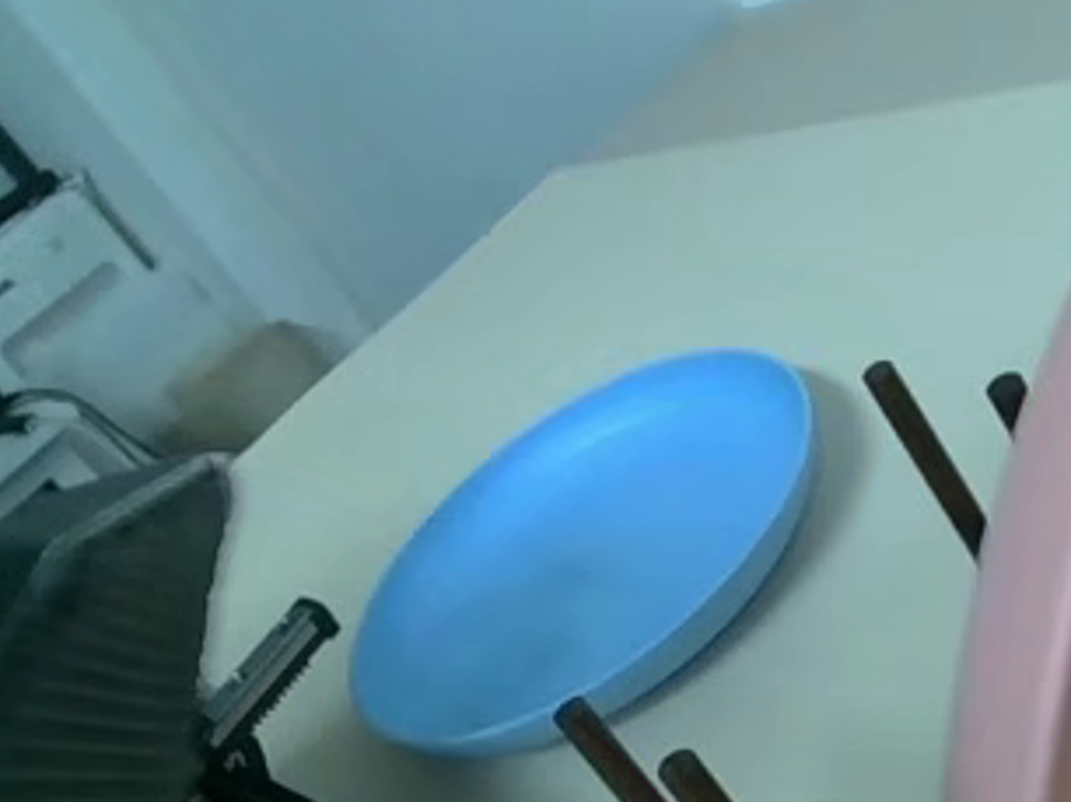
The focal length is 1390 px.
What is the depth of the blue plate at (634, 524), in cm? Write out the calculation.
Actual size: about 18.6 cm
Opposite edges: (376, 726), (804, 393)
Size in the image = sqrt((804 - 376)^2 + (726 - 393)^2) = 542 px
Depth = focal length * actual size / size in the image = 1390 * 18.6 / 542 = 47.7 cm
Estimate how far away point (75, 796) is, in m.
0.073
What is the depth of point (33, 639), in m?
0.070
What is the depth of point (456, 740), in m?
0.430
